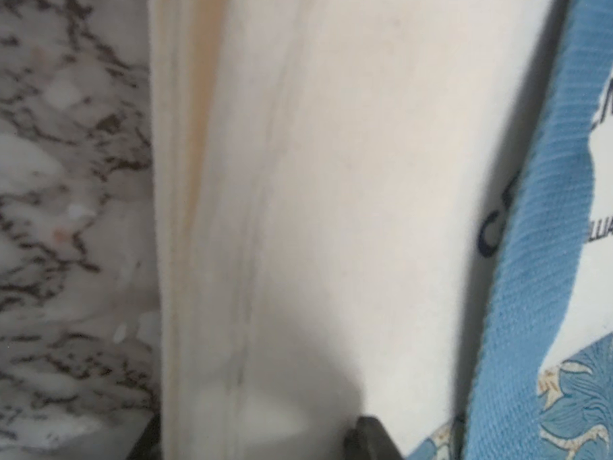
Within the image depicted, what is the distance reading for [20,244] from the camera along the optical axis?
69 millimetres

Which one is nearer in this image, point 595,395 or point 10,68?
point 10,68

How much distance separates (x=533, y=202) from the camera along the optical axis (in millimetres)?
106

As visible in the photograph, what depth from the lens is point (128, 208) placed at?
78mm

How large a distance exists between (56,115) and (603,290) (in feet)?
0.583

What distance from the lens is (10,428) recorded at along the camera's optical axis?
78 millimetres

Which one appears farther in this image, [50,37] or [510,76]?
[510,76]

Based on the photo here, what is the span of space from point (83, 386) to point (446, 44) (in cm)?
8.6

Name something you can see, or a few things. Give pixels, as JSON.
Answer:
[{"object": "strap", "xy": [539, 255]}]

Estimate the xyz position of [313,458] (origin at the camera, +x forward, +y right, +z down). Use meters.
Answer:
(0.104, 0.001, 0.045)

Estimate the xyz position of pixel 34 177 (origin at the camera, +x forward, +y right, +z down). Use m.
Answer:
(0.067, -0.043, -0.008)

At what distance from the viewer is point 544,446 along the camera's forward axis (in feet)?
0.602

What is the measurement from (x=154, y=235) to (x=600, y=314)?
0.165 metres

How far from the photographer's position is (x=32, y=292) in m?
0.072

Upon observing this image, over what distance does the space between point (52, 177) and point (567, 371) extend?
18.3 centimetres

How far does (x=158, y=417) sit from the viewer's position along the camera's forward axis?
0.297 feet

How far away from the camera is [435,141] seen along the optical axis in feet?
0.279
